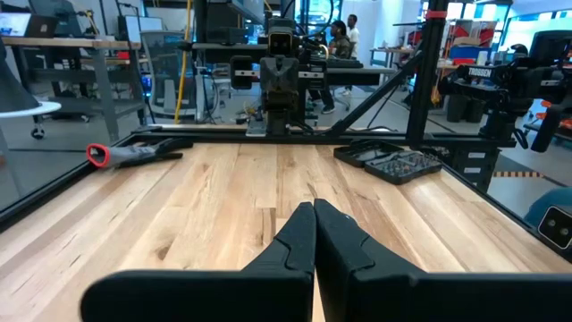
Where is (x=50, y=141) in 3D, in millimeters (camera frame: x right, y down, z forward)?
(-2631, -246, 3169)

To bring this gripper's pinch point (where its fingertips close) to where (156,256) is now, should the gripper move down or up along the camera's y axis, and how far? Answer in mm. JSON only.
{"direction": "down", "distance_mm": 95}

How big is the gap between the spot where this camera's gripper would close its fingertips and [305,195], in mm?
403

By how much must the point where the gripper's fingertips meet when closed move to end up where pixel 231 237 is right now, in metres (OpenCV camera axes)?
(-0.089, 0.081, 0.286)

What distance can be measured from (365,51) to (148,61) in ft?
13.084

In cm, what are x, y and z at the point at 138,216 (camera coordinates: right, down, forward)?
(-22.7, 7.9, 43.8)

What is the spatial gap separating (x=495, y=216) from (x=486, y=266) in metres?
0.142

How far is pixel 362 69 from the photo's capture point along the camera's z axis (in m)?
1.165

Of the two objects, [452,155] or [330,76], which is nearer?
[452,155]

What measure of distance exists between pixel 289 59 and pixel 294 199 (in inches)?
10.20

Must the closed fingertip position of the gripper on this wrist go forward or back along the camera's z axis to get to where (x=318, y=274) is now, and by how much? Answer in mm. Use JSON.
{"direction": "back", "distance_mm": 21}

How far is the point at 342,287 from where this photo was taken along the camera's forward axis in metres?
0.068

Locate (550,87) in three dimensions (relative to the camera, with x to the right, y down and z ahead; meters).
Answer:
(0.436, -0.127, 0.476)

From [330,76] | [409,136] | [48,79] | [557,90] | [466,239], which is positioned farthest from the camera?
[48,79]

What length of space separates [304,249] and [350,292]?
13mm

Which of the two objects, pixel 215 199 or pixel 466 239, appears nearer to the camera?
pixel 466 239

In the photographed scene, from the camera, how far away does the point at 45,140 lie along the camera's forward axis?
10.485 feet

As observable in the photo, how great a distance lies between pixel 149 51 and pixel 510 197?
3.149 m

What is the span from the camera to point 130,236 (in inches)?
15.39

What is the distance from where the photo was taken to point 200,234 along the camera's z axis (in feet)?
1.308

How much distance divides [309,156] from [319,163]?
4.3 cm

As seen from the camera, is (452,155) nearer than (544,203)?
No

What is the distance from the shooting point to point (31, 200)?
44.3cm

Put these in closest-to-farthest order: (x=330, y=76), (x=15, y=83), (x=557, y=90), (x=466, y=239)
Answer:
(x=466, y=239)
(x=557, y=90)
(x=330, y=76)
(x=15, y=83)

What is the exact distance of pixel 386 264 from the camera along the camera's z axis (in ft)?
0.198

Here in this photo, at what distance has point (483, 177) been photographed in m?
0.806

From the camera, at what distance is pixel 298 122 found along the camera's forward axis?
31.46 inches
